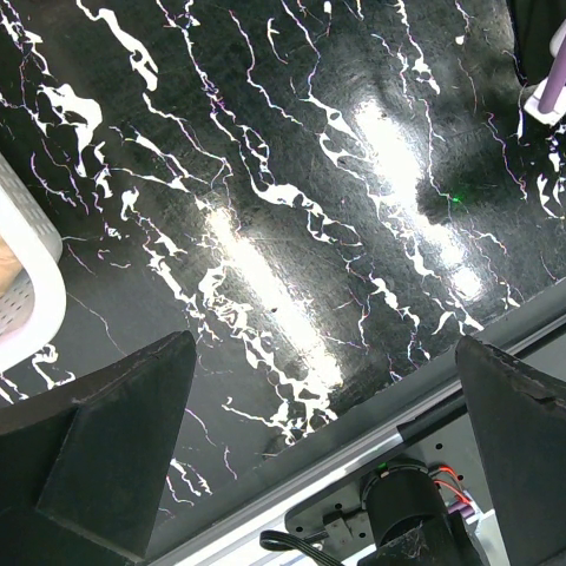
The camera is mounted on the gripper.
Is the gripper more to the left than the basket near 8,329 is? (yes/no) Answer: No.
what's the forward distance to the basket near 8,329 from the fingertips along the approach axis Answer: 5.2 cm.
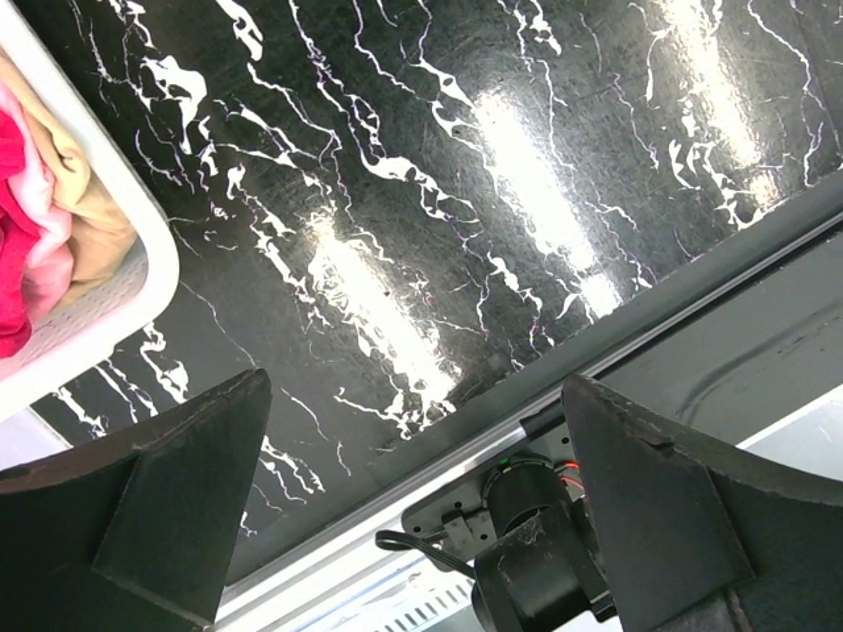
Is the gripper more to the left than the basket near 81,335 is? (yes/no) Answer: No.
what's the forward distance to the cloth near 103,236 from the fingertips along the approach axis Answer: 13.7 cm.
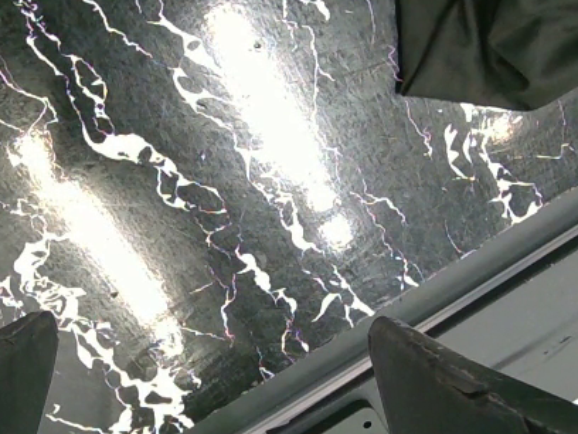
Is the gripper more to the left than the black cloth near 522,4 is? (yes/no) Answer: Yes.
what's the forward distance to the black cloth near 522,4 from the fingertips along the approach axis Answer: 18.5 cm.
